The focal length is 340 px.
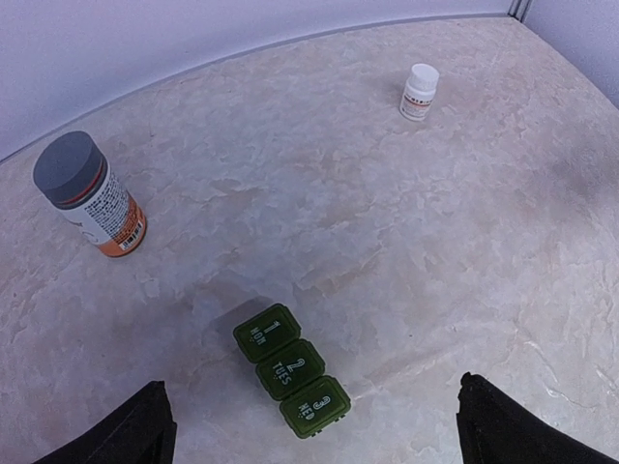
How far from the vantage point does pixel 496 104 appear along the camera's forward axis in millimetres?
375

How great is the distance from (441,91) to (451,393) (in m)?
0.340

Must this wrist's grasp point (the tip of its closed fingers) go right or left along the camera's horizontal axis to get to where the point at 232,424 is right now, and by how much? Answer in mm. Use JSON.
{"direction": "left", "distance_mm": 56}

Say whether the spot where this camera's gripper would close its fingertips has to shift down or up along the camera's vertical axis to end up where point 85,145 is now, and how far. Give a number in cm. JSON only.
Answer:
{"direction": "up", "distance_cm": 10.9}

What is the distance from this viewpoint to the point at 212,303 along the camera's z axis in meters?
0.253

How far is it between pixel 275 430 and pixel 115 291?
172mm

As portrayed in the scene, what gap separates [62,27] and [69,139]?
235 mm

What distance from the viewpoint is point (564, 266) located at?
0.269m

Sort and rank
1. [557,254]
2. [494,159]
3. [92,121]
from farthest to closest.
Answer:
[92,121]
[494,159]
[557,254]

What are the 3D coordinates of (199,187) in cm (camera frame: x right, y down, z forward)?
(-10.3, -4.2, 30.4)

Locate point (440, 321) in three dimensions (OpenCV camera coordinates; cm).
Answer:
(10.1, 6.9, 24.8)

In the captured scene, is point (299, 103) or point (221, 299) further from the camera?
point (299, 103)

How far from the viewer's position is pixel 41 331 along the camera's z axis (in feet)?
0.764

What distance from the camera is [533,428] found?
0.058 meters

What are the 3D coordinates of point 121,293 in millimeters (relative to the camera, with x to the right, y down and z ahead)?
(-159, 51, 254)

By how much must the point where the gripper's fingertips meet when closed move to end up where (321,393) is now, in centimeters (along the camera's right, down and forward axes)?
(0.6, 5.1, 10.6)

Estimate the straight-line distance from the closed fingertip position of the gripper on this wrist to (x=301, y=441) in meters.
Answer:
0.146

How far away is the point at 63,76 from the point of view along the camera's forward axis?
12.95 inches

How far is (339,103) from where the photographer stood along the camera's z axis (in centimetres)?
36.0

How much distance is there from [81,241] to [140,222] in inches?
2.98

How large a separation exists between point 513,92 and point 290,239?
377 millimetres

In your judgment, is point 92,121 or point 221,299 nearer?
point 221,299

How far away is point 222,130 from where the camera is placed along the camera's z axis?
339 mm

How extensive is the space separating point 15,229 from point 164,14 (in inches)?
12.27

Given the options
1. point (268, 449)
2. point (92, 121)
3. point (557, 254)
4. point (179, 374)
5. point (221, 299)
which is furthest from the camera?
point (92, 121)

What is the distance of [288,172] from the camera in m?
0.313
